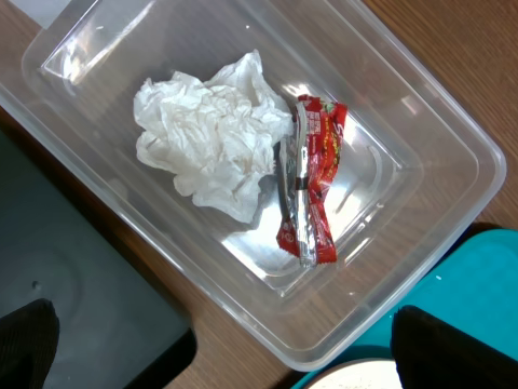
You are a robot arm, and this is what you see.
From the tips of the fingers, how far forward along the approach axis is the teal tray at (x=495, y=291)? About 0.182m
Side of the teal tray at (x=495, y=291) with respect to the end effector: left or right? Right
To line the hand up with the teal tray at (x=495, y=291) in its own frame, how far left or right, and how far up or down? 0.251m to the right, then 0.151m down
